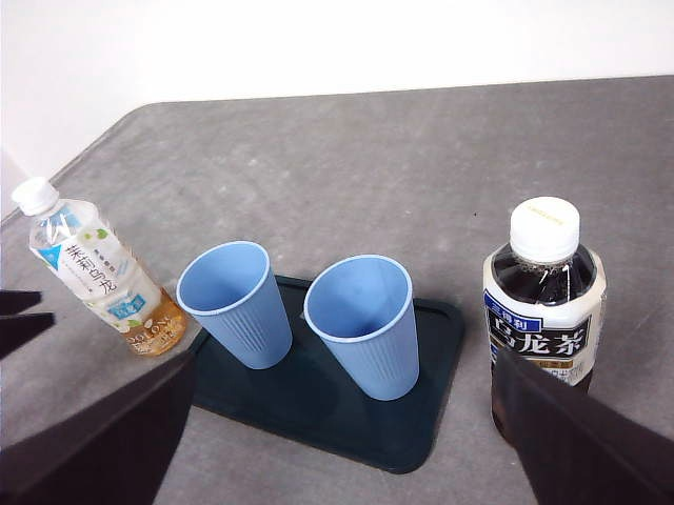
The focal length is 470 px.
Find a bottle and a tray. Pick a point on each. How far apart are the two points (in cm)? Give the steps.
Bottle: pixel (74, 241), depth ≈ 39.0 cm
Tray: pixel (305, 400), depth ≈ 41.8 cm
Gap across the image ≈ 23.3 cm
Depth gap = 41.8 - 39.0 = 2.8 cm
Straight-line distance = √(gap across the image² + depth gap²) = √(23.3² + 2.8²) = 23.5 cm
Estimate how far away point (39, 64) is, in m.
0.960
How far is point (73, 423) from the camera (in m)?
0.085
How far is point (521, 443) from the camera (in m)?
0.106
